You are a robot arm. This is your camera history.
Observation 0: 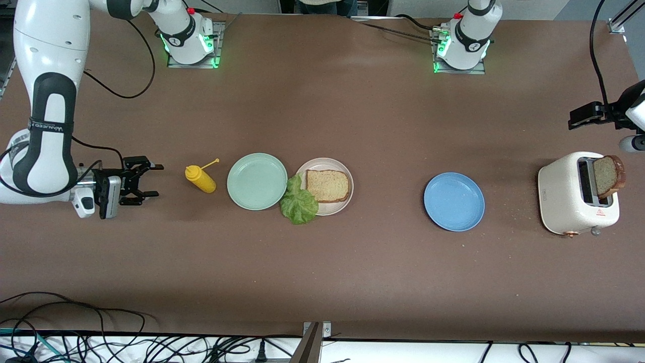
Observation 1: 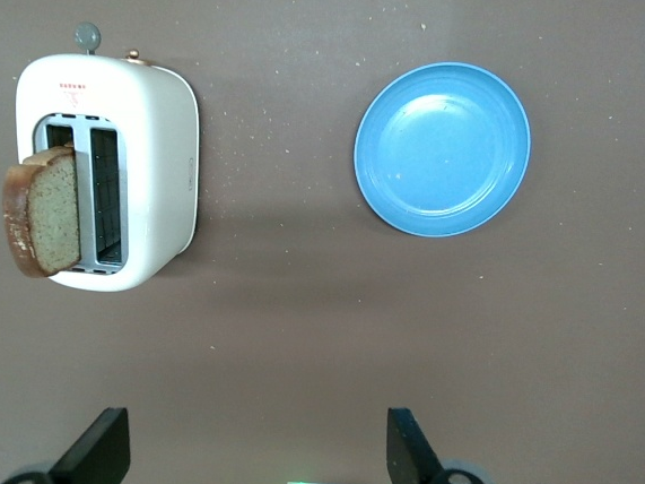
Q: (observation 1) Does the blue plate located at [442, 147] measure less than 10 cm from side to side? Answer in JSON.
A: {"result": false}
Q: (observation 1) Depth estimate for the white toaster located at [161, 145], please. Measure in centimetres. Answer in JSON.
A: {"result_cm": 41.1}
